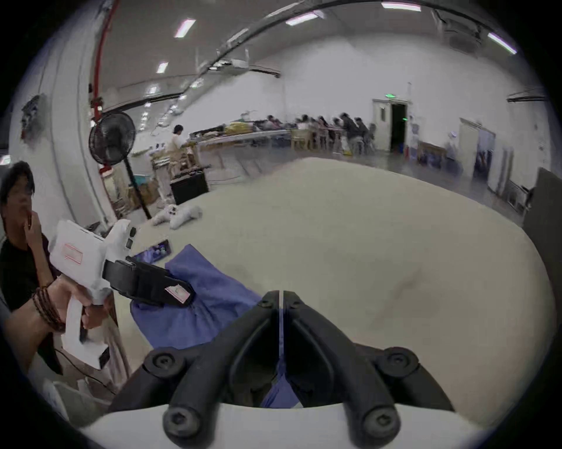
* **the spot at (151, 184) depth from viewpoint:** 2187 millimetres
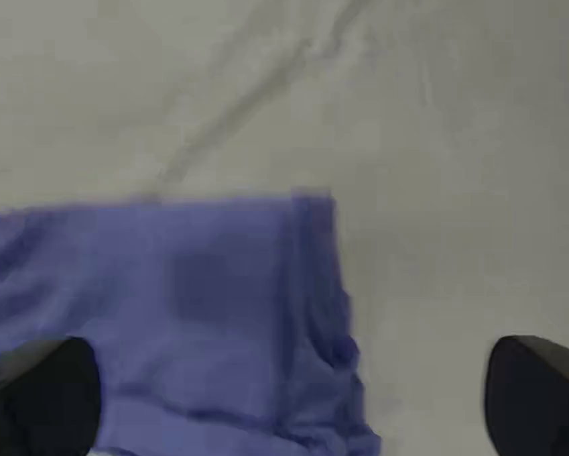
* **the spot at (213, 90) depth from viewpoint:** 344 millimetres
